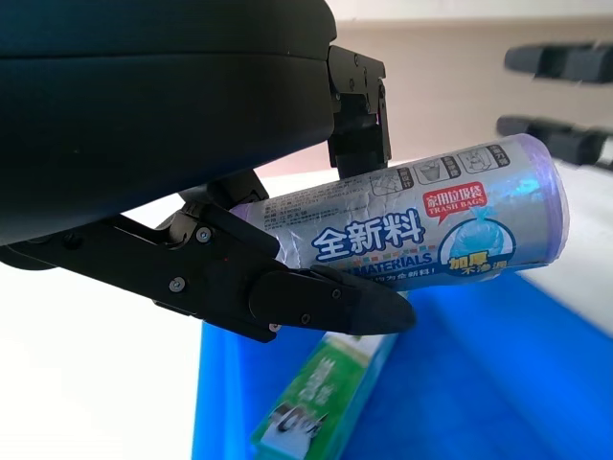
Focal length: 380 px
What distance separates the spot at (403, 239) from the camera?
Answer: Its depth is about 4.5 inches.
